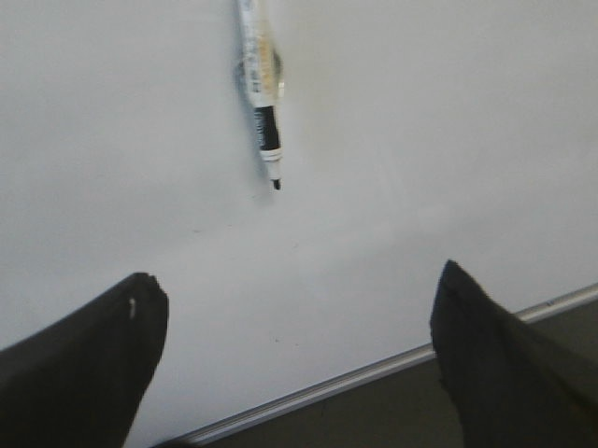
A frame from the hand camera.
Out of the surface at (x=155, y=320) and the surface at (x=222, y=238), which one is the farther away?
the surface at (x=222, y=238)

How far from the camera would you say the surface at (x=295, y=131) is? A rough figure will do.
326 millimetres

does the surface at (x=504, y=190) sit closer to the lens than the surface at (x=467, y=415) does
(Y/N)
N

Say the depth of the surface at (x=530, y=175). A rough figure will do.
372 millimetres

